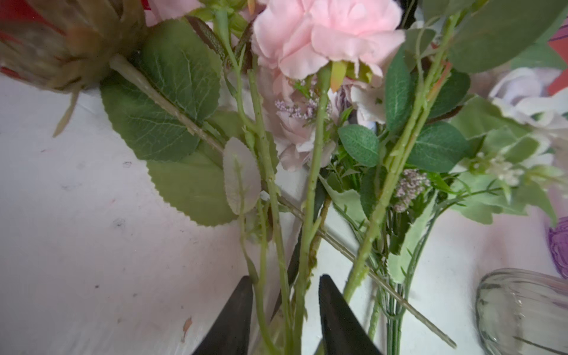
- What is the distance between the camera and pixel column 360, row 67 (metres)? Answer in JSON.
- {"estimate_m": 0.100}
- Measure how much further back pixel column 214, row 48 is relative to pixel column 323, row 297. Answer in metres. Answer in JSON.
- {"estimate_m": 0.038}
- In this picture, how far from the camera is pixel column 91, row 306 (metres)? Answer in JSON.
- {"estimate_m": 0.095}
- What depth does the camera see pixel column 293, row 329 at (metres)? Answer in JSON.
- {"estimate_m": 0.094}
